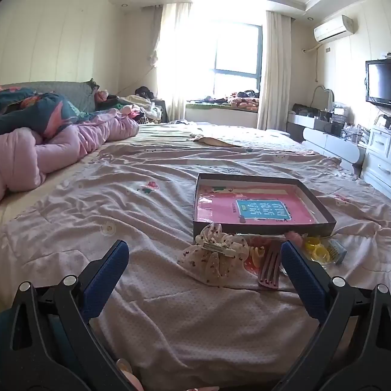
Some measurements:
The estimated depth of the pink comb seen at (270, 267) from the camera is 25.0 cm.
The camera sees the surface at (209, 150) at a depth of 82.6 cm.
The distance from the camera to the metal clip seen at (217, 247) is 24.3 cm.
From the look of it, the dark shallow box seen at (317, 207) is 38.1 cm from the camera.
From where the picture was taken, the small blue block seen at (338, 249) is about 24.3 cm away.
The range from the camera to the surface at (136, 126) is 123.3 cm.
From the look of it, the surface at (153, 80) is 255.3 cm from the camera.
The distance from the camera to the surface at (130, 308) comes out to 18.8 cm.
